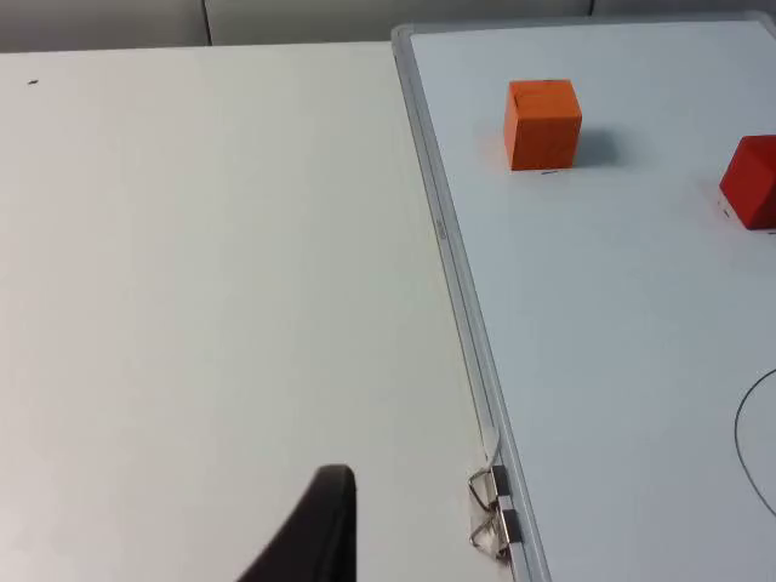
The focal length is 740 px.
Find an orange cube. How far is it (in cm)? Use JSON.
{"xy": [541, 123], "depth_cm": 57.0}
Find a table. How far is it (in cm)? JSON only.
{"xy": [218, 266], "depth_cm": 53.4}
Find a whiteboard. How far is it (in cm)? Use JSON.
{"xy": [606, 340], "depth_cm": 49.3}
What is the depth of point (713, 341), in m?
0.494
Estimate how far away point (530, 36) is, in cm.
74.4
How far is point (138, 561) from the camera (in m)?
0.393
